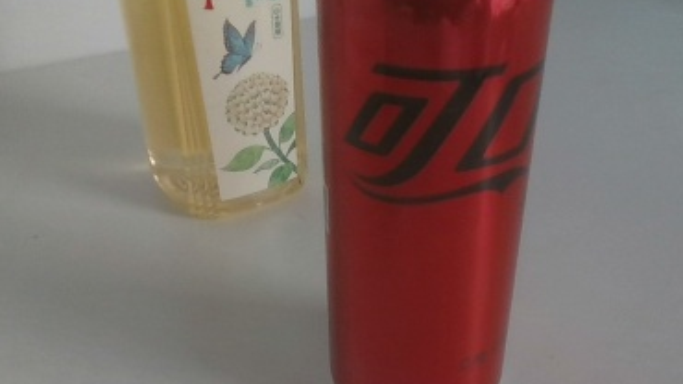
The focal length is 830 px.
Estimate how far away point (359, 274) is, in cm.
22.9
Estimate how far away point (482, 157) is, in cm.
20.1
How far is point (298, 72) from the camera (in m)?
0.34
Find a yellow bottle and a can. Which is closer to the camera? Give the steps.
Yellow bottle: at (216, 82), depth ≈ 31.7 cm
Can: at (429, 194), depth ≈ 20.5 cm
Compare the depths: 20.5 < 31.7
Closer to the camera: can
